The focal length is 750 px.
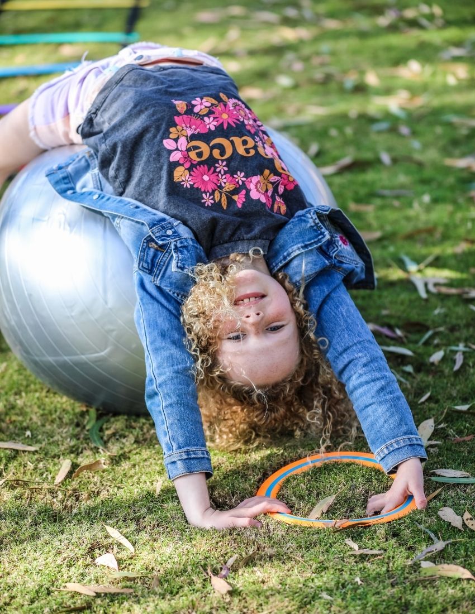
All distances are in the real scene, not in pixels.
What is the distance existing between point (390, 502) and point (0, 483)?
5.35 ft

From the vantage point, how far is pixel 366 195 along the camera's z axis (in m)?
6.05

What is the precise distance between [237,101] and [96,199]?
0.84 m

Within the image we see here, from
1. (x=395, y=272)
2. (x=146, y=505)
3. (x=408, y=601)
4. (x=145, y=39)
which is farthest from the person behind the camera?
(x=145, y=39)

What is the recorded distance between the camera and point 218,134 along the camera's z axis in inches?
132

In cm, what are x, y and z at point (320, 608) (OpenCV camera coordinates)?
(26, 96, 240)

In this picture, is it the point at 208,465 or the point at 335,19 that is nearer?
the point at 208,465

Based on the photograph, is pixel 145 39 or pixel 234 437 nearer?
pixel 234 437

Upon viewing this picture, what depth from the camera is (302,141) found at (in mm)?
7016

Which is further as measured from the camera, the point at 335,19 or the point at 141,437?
the point at 335,19

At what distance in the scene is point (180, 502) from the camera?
299 cm

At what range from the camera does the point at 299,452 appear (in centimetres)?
333

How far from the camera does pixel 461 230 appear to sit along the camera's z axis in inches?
214

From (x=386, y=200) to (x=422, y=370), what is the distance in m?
2.37

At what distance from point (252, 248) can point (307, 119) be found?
4.64 m

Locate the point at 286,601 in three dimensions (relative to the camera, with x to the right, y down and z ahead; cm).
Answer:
(16, 96, 244)

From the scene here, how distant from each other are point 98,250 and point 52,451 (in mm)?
960

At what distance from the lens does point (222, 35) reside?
9602 mm

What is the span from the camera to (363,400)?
9.71ft

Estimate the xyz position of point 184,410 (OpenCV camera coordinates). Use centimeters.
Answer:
(-20, 39, 285)

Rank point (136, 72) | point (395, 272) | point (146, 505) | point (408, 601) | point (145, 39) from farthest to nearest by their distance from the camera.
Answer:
point (145, 39) > point (395, 272) > point (136, 72) > point (146, 505) > point (408, 601)

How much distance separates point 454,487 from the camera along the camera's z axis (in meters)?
2.96

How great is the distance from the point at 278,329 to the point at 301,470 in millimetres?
619
